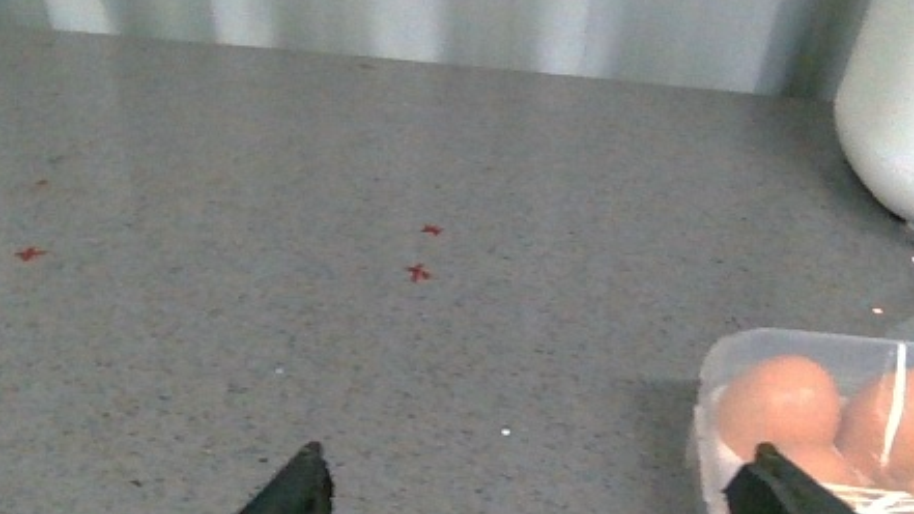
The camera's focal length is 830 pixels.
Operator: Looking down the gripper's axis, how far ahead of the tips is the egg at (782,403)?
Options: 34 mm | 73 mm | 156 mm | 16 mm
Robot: 156 mm
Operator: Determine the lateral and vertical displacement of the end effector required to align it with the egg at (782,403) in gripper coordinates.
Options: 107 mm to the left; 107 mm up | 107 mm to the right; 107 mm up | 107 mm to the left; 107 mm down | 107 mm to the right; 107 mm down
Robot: 107 mm to the right; 107 mm down
